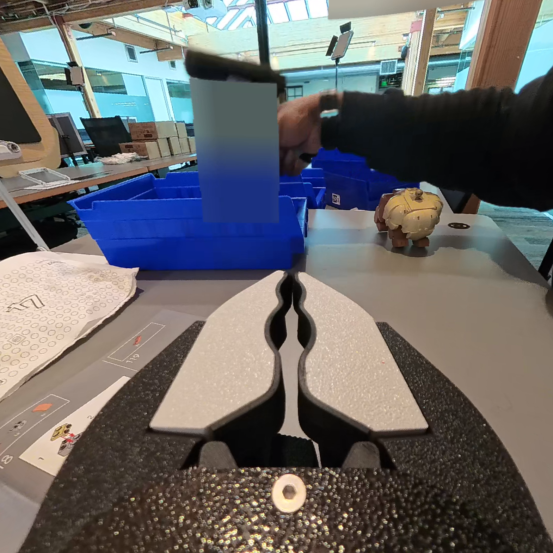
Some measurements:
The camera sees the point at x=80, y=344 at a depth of 29 centimeters.
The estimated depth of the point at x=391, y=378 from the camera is 7 centimeters.
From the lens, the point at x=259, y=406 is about 7 centimeters away.
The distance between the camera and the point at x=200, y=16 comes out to 531 centimeters.
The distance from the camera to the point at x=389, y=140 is 39 centimeters.
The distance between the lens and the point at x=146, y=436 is 6 centimeters.
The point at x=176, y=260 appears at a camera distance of 41 centimeters.
